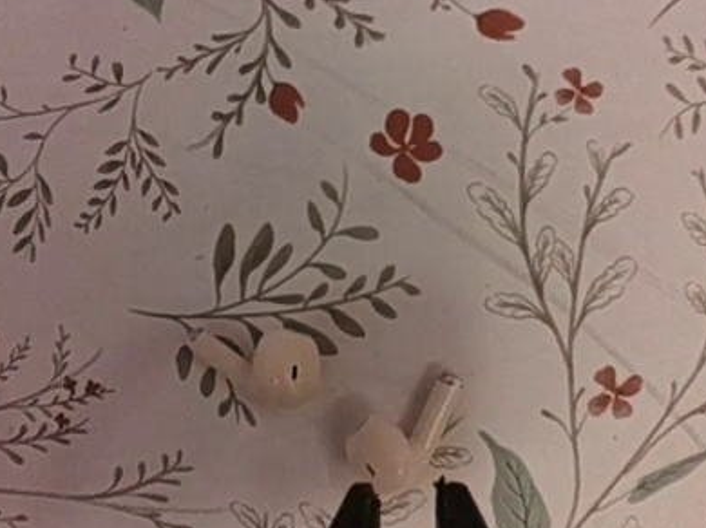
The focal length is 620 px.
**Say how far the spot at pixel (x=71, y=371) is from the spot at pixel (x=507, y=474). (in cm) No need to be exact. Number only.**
11

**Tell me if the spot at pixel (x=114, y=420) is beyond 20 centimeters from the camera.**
no

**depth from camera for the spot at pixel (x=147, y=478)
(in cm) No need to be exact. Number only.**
15

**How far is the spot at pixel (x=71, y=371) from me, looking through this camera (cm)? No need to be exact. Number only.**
15

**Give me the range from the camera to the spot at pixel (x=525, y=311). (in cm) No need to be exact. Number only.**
14

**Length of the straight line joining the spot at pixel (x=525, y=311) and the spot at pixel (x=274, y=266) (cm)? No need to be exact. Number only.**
6

